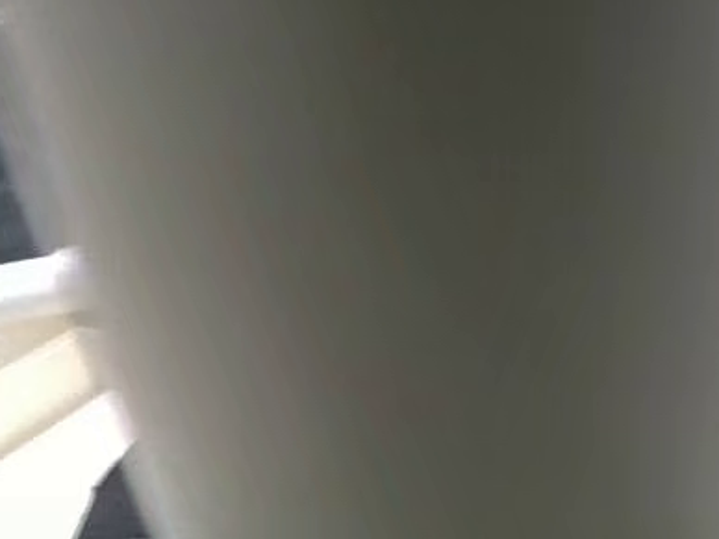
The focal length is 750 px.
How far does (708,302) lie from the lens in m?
0.048

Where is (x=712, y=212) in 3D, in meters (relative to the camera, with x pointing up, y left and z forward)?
(0.003, -0.021, 0.045)

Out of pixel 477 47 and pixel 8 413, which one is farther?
pixel 8 413

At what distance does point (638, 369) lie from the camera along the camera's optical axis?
0.160 ft

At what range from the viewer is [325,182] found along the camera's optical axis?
0.044 metres

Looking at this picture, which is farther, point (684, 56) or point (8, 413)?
point (8, 413)

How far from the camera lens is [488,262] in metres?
0.045

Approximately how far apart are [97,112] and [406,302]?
2.3 cm

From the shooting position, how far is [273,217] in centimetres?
4.6

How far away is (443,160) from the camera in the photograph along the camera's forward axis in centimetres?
4.2

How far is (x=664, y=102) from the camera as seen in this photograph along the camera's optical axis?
41 mm

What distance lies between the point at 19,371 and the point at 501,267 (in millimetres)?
325

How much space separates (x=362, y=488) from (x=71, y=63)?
0.035m

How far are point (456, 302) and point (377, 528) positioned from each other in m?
0.020

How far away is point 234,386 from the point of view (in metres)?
0.053

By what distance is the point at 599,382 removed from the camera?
0.049 metres

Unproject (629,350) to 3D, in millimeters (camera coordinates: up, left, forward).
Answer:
(-5, -17, 48)

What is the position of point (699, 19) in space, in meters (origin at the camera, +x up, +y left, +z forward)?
(0.013, -0.018, 0.039)
